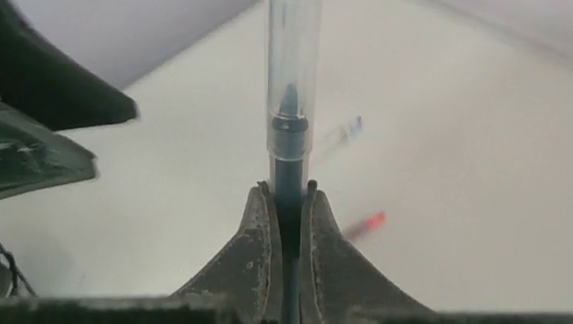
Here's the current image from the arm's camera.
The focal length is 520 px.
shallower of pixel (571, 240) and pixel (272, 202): Pixel (272, 202)
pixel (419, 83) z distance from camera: 70 cm
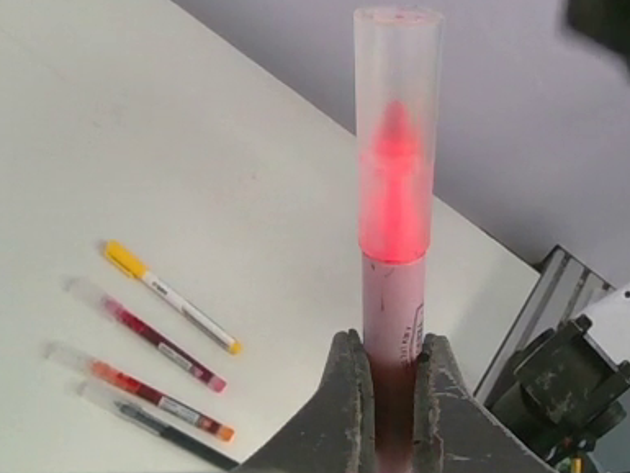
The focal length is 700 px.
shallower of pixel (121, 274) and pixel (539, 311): Pixel (121, 274)
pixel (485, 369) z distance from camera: 67 cm
